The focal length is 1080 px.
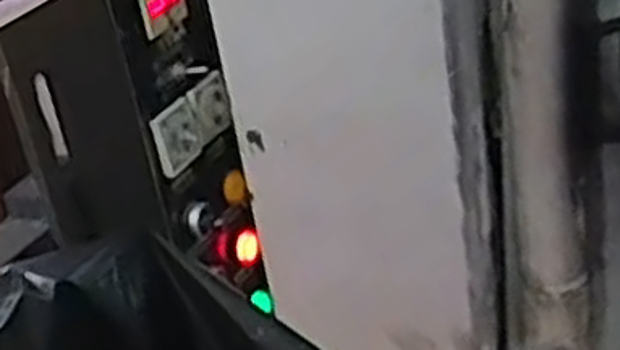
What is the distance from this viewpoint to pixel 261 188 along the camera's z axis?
5.731 feet

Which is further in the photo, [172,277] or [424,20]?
[424,20]

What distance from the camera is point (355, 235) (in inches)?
67.93

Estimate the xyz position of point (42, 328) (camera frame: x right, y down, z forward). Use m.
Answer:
(-0.159, 0.091, 0.631)

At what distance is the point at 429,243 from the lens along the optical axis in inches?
65.79

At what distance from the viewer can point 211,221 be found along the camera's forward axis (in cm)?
87.3

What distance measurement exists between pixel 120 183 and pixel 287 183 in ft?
3.12

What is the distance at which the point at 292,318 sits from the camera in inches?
72.37

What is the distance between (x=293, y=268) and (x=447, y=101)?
1.470 feet

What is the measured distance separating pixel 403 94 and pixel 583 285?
45.5 centimetres

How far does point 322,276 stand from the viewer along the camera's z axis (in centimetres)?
179.1

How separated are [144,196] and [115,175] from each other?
4.1cm

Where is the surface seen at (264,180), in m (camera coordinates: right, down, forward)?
(-0.073, 0.009, 1.733)

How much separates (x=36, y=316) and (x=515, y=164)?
1136 mm

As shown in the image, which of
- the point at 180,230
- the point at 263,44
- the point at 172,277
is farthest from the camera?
the point at 263,44

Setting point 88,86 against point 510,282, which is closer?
point 88,86

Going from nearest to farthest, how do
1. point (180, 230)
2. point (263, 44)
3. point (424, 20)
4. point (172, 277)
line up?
point (172, 277) → point (180, 230) → point (424, 20) → point (263, 44)

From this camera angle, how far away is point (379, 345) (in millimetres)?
1816

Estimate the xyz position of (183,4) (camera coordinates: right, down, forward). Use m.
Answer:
(-0.096, -0.129, 0.821)

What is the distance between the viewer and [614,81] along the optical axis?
61.46 inches

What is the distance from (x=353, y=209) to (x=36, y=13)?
1.05 m

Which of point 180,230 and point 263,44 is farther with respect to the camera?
point 263,44

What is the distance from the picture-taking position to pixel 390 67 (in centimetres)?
150.9
